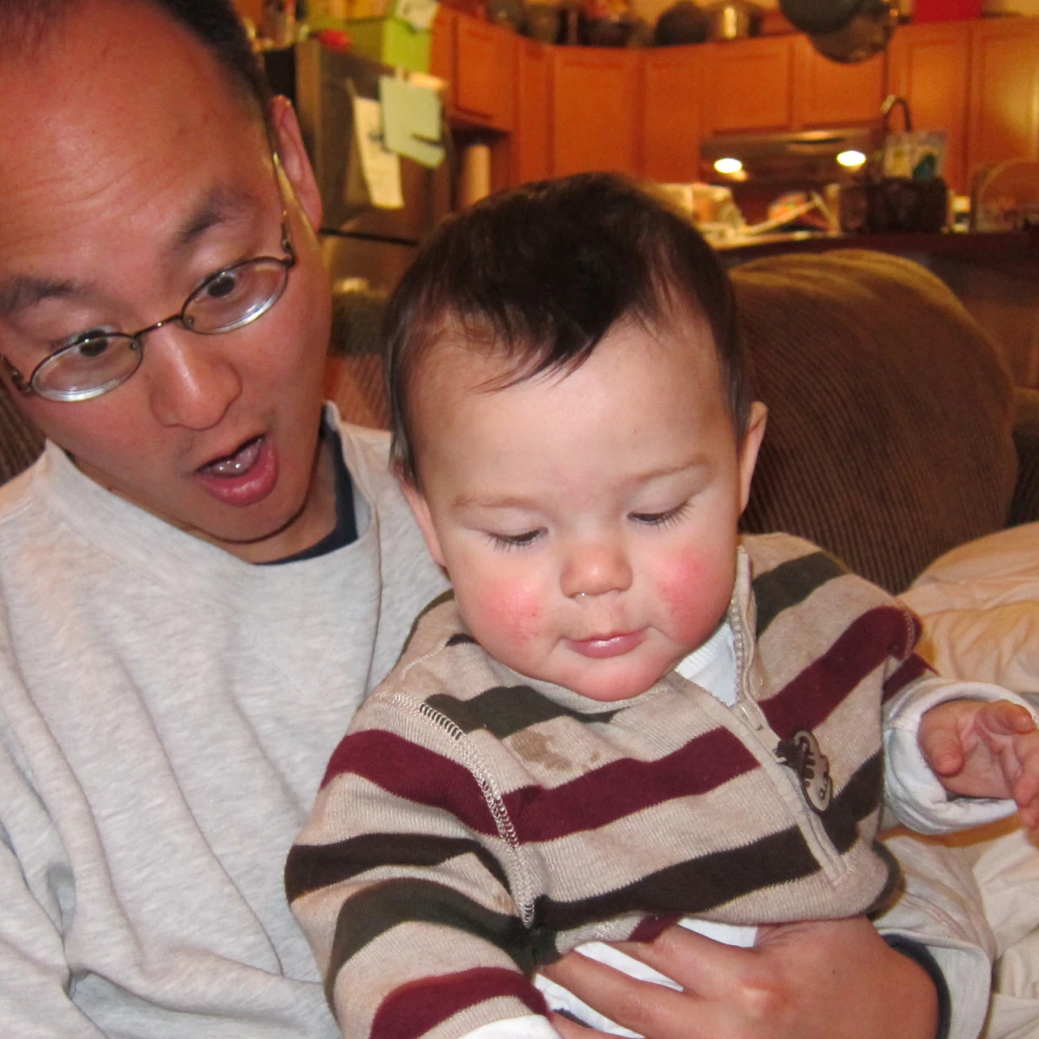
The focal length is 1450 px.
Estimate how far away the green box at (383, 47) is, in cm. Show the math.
Edge pixels: (345, 24), (430, 54)
True size ≈ 35.6 cm
Size in pixels = sqrt((430 - 345)^2 + (54 - 24)^2) = 90 px
Depth = focal length * true size / size in pixels = 1450 * 35.6 / 90 = 573.6 cm
